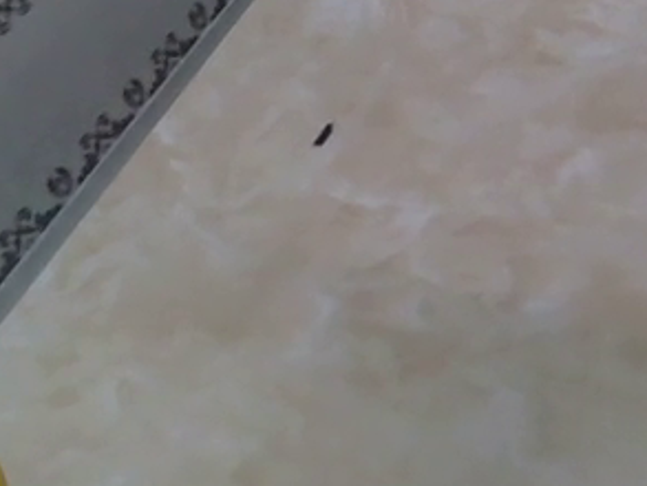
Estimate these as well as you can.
Input: In this photo, does the spot at (x=1, y=93) lie less than 60 centimeters from the point the shot was taken from? Yes or no?
Output: Yes.
Input: depth check: the spot at (x=71, y=378) vs the spot at (x=343, y=40), which is farther
Reply in plain English.
Output: That's the spot at (x=343, y=40).
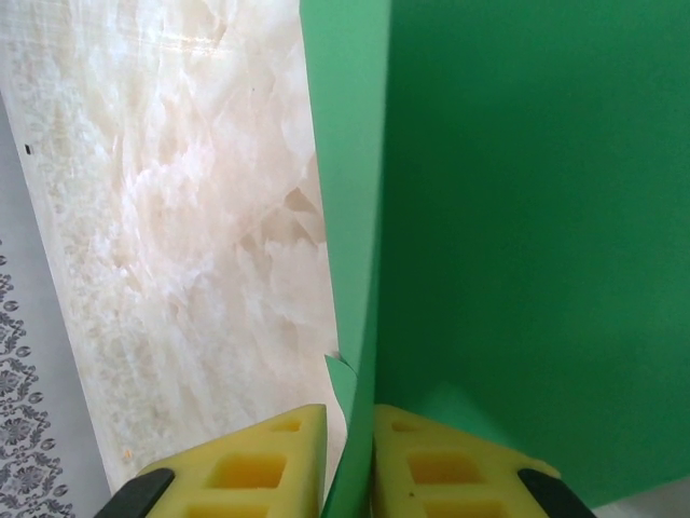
Input: In this photo, does the spot at (x=654, y=433) lie less than 3 centimeters from the point the shot was taken from? Yes or no?
Output: No.
Input: depth check: the spot at (x=471, y=23) vs the spot at (x=53, y=239), which is farther
Reply in plain English.
Output: That's the spot at (x=53, y=239).
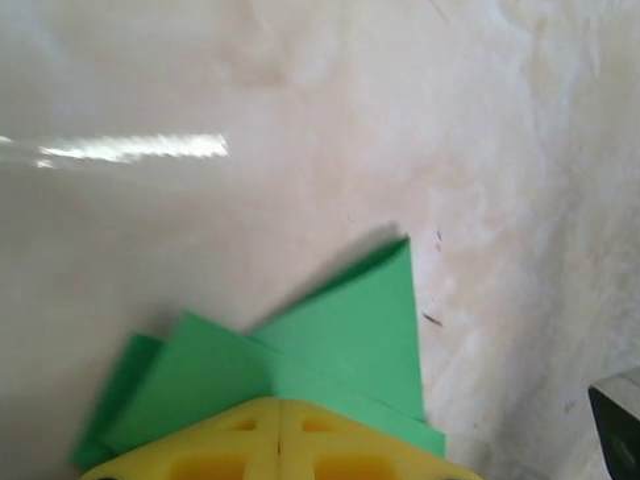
Input: In this photo, does the spot at (x=501, y=359) lie less than 40 centimeters from the point the shot was taken from? Yes or no?
Output: Yes.
Input: depth check: the spot at (x=192, y=231) vs the spot at (x=476, y=388), which is farther
Reply in plain English.
Output: That's the spot at (x=476, y=388).
